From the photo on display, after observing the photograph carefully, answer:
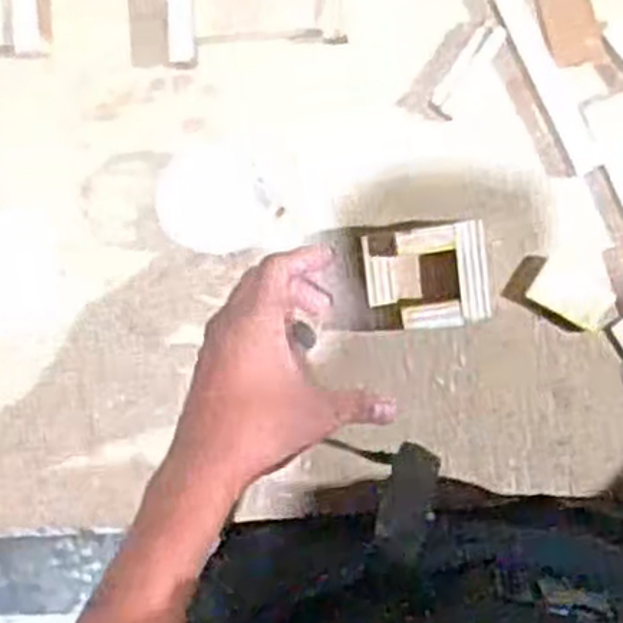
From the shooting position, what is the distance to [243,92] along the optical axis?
0.66 meters

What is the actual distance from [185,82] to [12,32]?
111 millimetres

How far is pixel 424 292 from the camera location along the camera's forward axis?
637mm

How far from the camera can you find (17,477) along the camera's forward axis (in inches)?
27.14

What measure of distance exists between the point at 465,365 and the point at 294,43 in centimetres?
23.7

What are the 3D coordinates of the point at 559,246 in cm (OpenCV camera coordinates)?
(16.3, -4.2, 65.0)

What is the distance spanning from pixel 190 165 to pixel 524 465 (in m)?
0.30

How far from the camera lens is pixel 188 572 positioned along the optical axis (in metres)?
0.50

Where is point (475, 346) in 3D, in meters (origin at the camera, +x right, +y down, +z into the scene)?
(0.111, 0.024, 0.665)

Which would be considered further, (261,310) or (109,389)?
(109,389)

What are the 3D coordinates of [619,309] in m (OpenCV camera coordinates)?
(0.203, -0.001, 0.649)

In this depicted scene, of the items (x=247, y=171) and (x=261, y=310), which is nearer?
(x=261, y=310)

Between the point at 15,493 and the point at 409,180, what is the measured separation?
13.68 inches

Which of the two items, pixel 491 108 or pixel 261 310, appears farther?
pixel 491 108

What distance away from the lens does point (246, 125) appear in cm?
66.1

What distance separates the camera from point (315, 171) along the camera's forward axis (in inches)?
25.99

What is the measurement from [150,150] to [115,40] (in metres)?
0.07

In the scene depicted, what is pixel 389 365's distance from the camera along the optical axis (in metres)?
0.67

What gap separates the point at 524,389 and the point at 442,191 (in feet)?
0.47

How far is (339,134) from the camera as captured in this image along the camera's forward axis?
2.156ft

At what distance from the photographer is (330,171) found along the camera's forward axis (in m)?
0.66
